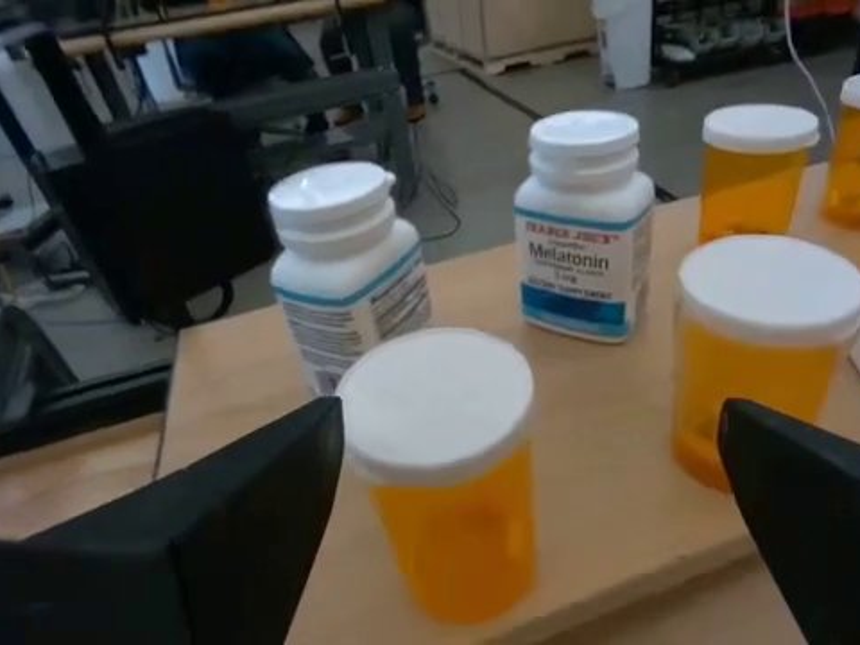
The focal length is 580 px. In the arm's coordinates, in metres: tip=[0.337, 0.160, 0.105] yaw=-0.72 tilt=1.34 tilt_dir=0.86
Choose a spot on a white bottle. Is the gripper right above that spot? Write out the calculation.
White bottle: at (584, 197)
Spot straight below the gripper: (542, 633)
Error right in the image: about 0.025 m
Error up in the image: about 0.116 m
Image right, in the arm's axes = (cos(yaw), sin(yaw)) = (cos(-0.72), sin(-0.72)) = (0.752, -0.659)
Image up, in the arm's axes = (-sin(yaw), cos(yaw)) = (0.659, 0.752)
Move = error right * image right + error up * image up = 0.025 * (0.752, -0.659) + 0.116 * (0.659, 0.752) = (0.095, 0.071) m
Target = tip + move = (0.337, 0.160) + (0.095, 0.071) = (0.432, 0.231) m
Length of the move = sqrt(0.095^2 + 0.071^2) = 0.119 m
Lined up (within 0.02 m)? 0.119 >= 0.02, so no
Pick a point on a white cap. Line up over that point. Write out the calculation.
White cap: at (438, 391)
Spot straight below the gripper: (542, 633)
Error right in the image: about -0.021 m
Error up in the image: about 0.020 m
Image right, in the arm's axes = (cos(yaw), sin(yaw)) = (cos(-0.72), sin(-0.72)) = (0.752, -0.659)
Image up, in the arm's axes = (-sin(yaw), cos(yaw)) = (0.659, 0.752)
Move = error right * image right + error up * image up = -0.021 * (0.752, -0.659) + 0.020 * (0.659, 0.752) = (-0.003, 0.029) m
Target = tip + move = (0.337, 0.160) + (-0.003, 0.029) = (0.334, 0.189) m
Length of the move = sqrt((-0.003)^2 + 0.029^2) = 0.029 m
Lined up before moving (within 0.02 m)? 0.029 >= 0.02, so no
